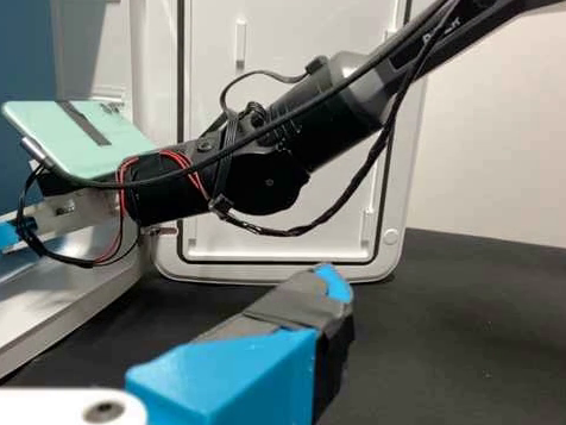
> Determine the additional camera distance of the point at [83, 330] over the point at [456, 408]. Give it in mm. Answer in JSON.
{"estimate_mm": 64}
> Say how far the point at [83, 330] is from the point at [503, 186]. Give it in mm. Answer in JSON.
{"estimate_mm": 537}
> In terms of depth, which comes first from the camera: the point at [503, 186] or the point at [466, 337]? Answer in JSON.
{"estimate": "point at [466, 337]"}
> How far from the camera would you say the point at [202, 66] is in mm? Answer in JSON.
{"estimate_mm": 491}
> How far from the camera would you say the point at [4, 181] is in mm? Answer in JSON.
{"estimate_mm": 545}
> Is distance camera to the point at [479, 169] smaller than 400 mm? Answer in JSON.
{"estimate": false}
